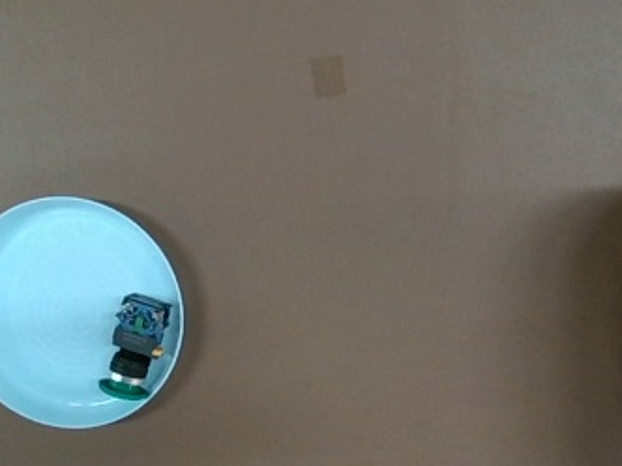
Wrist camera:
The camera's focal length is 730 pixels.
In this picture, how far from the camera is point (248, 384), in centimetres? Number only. 57.4
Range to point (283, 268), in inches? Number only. 22.3
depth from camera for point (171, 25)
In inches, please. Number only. 22.1
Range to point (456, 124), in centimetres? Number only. 55.1
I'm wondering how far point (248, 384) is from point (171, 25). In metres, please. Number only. 0.282
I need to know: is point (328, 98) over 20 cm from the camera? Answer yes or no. Yes
